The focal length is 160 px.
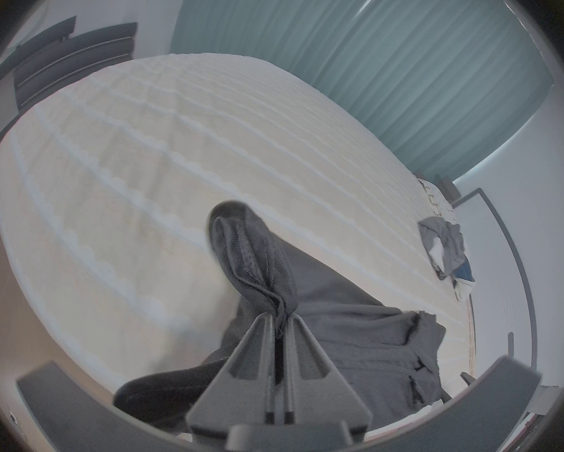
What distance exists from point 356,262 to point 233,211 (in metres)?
0.201

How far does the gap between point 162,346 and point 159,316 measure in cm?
2.5

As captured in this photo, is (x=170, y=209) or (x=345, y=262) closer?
(x=170, y=209)

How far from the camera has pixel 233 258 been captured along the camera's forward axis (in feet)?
0.434

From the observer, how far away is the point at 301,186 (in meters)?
0.267

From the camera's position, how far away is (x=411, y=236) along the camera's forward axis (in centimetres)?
42.7

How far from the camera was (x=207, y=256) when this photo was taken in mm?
147

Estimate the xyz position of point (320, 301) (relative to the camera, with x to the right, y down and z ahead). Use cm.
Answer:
(4.6, 8.9, 18.1)

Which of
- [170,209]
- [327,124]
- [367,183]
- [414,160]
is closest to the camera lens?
[170,209]

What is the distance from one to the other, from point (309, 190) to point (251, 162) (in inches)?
4.16

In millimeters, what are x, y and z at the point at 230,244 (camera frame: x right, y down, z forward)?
(-45, 16, 140)

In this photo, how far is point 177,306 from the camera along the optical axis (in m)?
0.113

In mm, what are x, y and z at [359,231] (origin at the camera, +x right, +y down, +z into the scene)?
(143, 9, 289)

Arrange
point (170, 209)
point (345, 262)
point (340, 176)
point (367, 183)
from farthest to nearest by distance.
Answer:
1. point (367, 183)
2. point (340, 176)
3. point (345, 262)
4. point (170, 209)

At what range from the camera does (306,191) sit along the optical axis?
0.268 meters

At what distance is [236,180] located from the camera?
209mm

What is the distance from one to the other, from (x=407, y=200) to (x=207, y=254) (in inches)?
29.95

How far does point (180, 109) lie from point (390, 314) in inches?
19.67

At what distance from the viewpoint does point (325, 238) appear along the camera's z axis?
0.776ft

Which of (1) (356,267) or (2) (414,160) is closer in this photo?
(1) (356,267)

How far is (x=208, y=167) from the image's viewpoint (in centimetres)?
19.6
